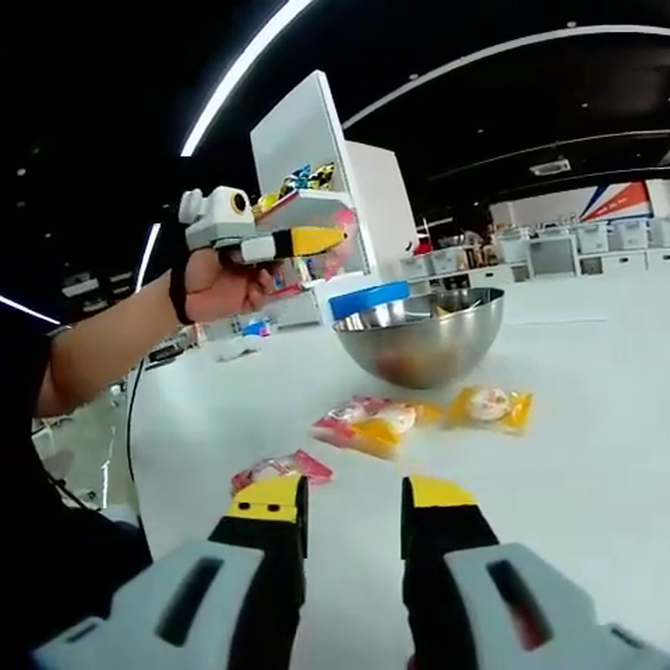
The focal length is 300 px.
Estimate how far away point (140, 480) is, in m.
0.226
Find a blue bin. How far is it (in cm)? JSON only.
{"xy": [373, 296], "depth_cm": 101.2}
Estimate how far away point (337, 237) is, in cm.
24.7
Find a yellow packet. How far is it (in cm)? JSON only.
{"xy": [478, 405], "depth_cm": 22.1}
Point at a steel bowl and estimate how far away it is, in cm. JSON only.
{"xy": [422, 341], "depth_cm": 24.8}
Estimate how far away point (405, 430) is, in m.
0.235
